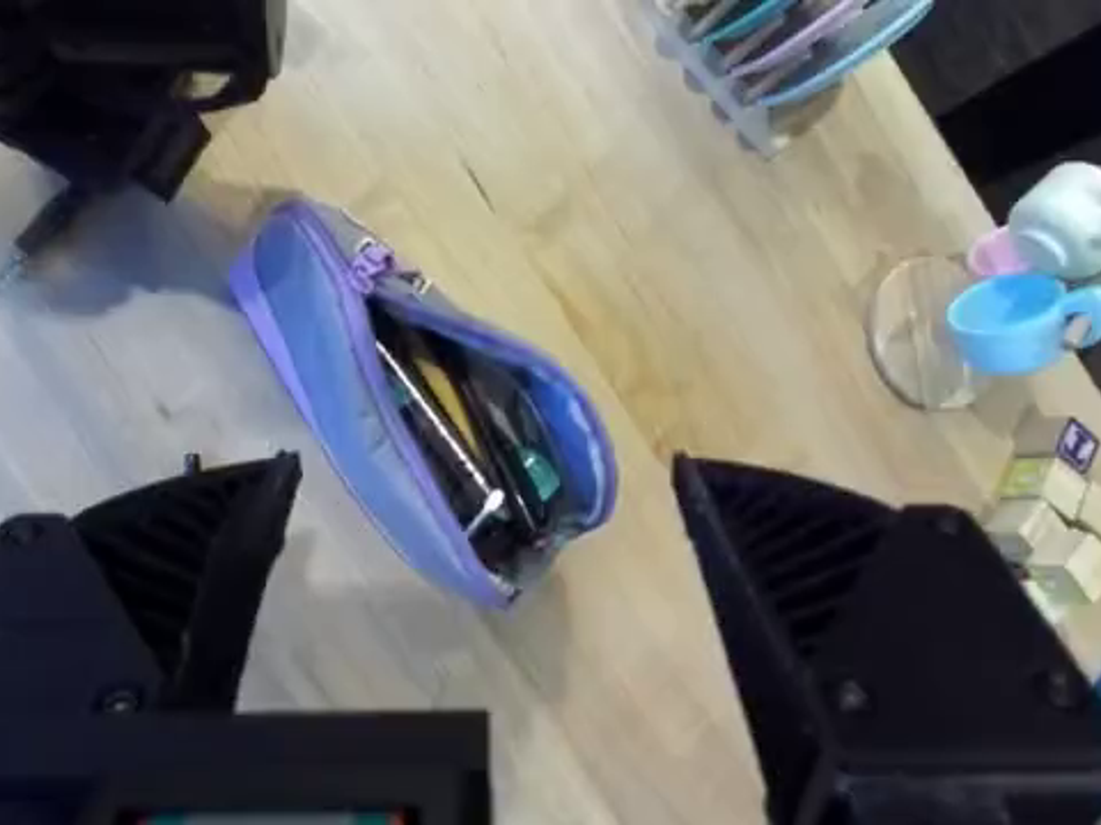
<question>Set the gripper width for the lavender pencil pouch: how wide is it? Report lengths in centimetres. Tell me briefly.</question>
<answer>I'd estimate 9.7 centimeters.</answer>
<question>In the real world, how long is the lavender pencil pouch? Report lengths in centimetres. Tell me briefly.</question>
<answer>It's about 21.0 centimeters long.</answer>
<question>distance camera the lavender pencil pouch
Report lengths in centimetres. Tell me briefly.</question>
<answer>36.5 centimeters or so.</answer>
